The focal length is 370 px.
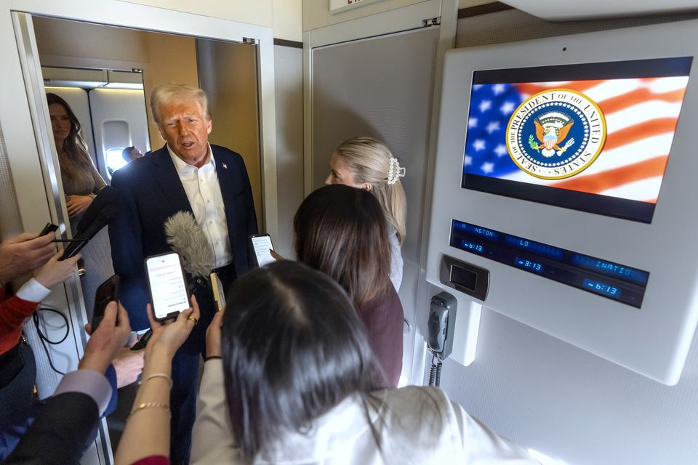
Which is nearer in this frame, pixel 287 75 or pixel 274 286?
pixel 274 286

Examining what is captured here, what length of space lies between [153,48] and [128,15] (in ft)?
0.39

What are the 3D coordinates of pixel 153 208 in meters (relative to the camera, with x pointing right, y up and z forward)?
(-0.72, 0.09, 1.37)

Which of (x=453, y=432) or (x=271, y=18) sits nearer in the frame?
(x=453, y=432)

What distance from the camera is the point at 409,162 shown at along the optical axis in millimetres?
1364

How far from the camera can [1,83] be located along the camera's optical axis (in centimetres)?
114

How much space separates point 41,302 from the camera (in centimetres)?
134

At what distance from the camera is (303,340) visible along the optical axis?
51cm

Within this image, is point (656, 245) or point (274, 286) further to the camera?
point (656, 245)

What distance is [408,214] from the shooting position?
1415 millimetres

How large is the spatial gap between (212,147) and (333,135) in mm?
527

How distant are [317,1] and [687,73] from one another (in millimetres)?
1432

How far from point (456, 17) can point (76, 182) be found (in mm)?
1401

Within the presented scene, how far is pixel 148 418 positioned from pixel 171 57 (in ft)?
4.23

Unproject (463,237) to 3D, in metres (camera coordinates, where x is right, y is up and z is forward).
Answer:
(0.32, -0.02, 1.03)

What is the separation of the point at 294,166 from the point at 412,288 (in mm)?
876

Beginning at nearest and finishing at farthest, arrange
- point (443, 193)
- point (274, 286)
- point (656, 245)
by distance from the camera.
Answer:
point (274, 286), point (656, 245), point (443, 193)

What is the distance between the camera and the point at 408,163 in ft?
4.49

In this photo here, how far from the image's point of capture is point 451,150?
1.03 m

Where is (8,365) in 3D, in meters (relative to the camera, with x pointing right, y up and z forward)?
(-1.04, -0.41, 1.14)

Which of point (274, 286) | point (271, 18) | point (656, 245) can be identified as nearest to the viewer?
point (274, 286)

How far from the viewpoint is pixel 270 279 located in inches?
23.3

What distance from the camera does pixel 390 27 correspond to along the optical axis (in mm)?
1350
